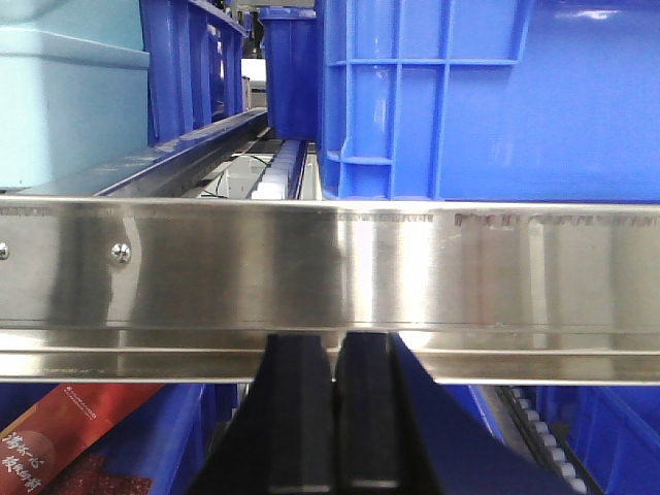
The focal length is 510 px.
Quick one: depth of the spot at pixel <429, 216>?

Looks like 9.8 inches.

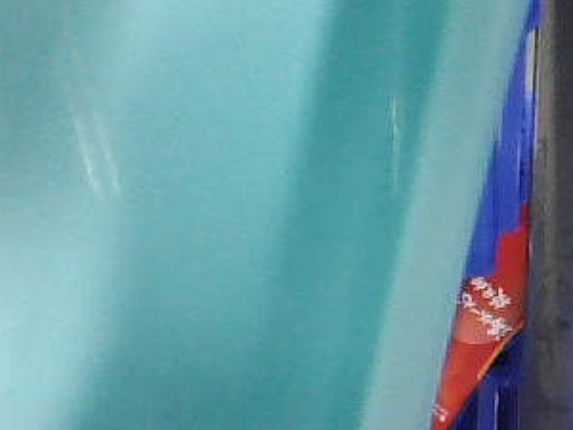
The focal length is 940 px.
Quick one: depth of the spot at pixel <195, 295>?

Looks like 8.7 inches.

